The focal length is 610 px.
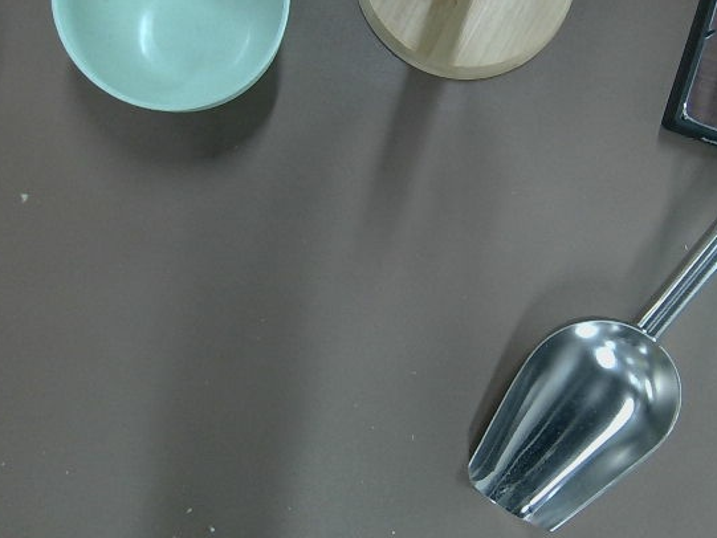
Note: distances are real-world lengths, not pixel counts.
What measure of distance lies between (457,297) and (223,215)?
0.16m

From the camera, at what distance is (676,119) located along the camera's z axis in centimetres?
39.2

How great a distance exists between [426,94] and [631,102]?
5.48 inches

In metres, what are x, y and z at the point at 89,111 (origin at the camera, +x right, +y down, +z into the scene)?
(-0.175, -0.103, 0.404)

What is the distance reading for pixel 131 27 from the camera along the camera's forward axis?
38.9 centimetres

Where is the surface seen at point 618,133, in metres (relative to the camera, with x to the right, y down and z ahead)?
(0.175, -0.091, 0.403)

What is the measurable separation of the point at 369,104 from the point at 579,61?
0.476 feet

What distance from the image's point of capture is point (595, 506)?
0.41m

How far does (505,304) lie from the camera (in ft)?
1.32

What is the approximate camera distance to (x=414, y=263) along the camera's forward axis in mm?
404

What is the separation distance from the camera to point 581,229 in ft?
1.32

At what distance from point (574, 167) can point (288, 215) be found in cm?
19.4

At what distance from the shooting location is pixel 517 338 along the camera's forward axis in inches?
15.91

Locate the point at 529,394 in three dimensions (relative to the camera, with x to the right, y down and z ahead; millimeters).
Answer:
(108, 79, 386)

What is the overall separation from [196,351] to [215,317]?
0.03 metres

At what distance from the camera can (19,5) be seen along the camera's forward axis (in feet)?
1.32

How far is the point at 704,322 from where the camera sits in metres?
0.40

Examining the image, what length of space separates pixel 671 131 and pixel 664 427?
0.19 meters
